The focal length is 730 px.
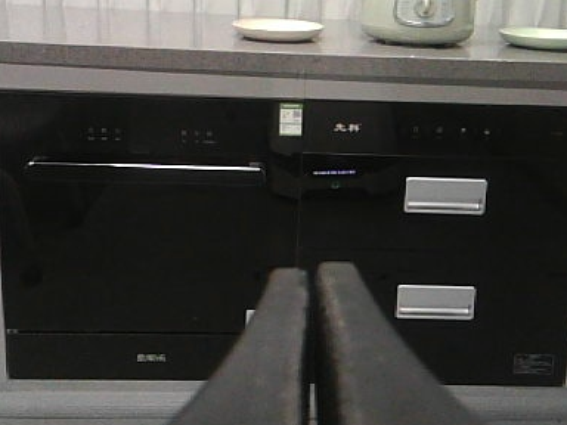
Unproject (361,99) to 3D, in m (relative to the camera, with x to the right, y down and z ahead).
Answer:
(0.149, -0.216, 1.382)

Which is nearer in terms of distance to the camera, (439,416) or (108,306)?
(439,416)

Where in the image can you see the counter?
[74, 40]

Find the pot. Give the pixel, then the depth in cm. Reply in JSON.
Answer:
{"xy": [417, 14], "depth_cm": 141.1}

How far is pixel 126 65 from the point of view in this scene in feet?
4.43

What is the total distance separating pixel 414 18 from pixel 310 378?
1399mm

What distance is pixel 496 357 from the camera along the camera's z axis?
5.239 feet

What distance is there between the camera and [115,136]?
140.1 centimetres

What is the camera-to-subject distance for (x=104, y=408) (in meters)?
1.62

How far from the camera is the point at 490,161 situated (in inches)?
56.41

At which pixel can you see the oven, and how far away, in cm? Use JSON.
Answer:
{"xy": [142, 232], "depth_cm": 146.6}

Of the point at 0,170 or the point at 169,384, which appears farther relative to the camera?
the point at 169,384

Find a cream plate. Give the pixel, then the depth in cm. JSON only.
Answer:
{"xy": [278, 31], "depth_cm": 143.5}

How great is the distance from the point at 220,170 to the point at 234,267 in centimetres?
21.3

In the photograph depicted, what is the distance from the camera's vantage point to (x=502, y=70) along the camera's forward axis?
1.35m

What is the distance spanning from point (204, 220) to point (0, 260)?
0.41 metres

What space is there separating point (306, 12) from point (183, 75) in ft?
2.19

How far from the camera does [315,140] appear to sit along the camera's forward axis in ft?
4.63

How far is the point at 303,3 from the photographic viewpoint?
190.5 centimetres

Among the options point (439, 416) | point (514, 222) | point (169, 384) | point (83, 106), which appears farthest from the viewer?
point (169, 384)

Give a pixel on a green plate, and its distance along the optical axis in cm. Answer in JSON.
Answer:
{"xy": [547, 40], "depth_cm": 145.9}

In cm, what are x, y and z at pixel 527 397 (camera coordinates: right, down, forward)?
(53.3, 40.1, 163.3)
